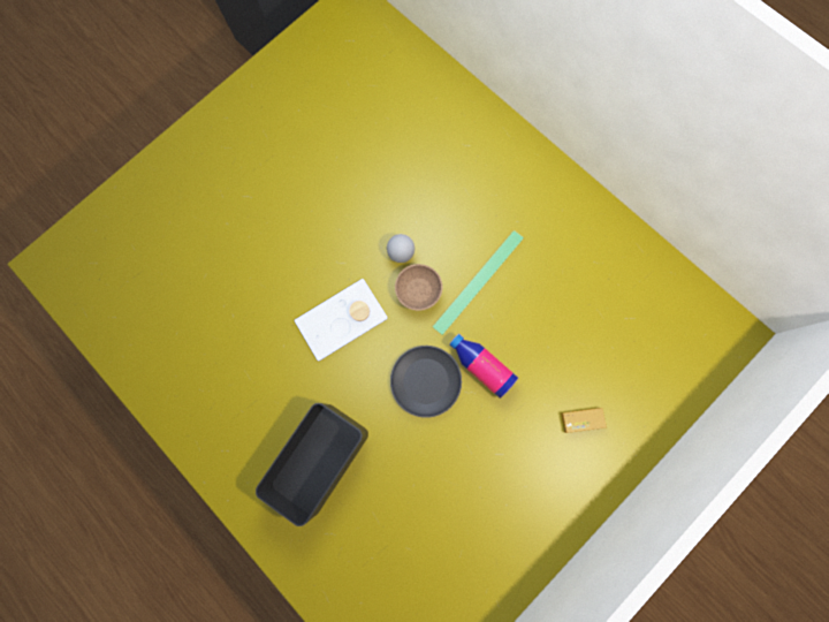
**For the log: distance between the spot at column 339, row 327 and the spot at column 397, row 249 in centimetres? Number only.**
20

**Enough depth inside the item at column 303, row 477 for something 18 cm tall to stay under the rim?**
no

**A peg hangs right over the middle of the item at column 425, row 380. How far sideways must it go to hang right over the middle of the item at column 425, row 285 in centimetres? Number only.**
19

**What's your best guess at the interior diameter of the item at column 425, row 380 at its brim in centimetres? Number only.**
14

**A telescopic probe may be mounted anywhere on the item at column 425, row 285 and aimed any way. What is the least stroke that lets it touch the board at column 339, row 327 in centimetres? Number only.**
4

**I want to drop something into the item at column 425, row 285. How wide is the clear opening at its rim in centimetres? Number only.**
9

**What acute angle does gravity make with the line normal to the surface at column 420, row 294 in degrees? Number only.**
1

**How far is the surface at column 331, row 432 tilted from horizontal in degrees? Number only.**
0

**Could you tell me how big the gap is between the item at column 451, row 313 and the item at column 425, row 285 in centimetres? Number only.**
3

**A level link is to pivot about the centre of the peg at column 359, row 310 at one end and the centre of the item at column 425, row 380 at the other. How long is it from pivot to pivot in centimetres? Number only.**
20

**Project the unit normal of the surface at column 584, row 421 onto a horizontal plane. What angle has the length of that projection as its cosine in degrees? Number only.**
90

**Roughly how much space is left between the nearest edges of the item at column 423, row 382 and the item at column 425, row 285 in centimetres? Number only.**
7

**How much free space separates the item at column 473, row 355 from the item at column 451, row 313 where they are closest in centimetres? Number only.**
3

